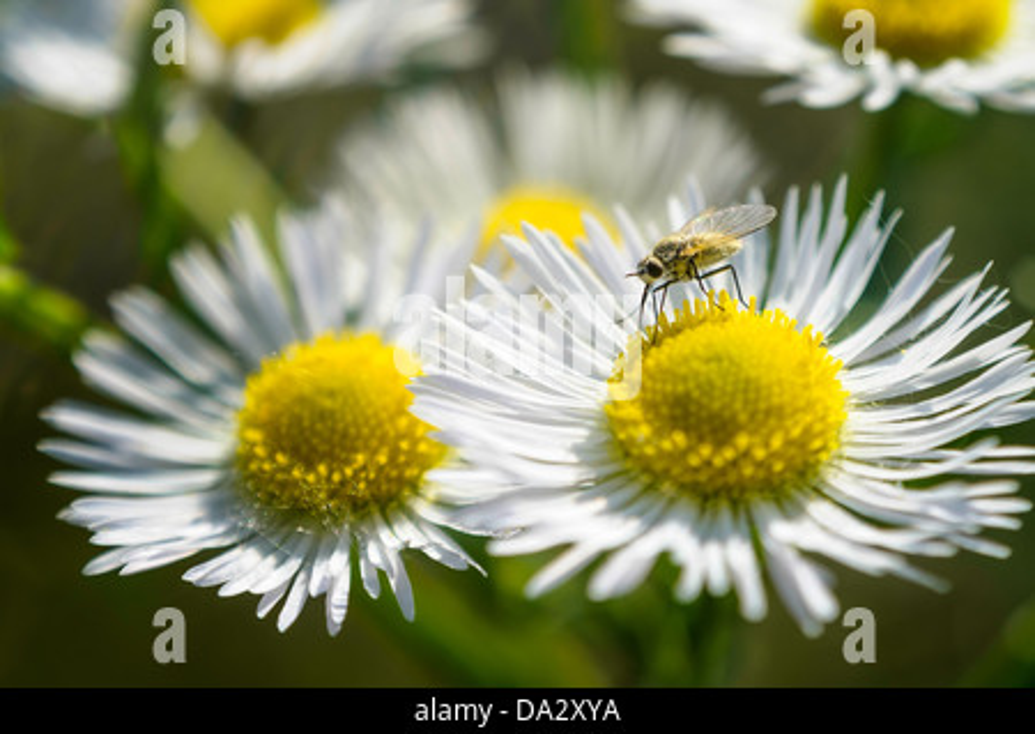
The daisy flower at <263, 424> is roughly 16 mm across.
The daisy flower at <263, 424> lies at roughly 72 mm from the camera.
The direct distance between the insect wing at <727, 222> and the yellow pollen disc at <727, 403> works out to 7 mm.
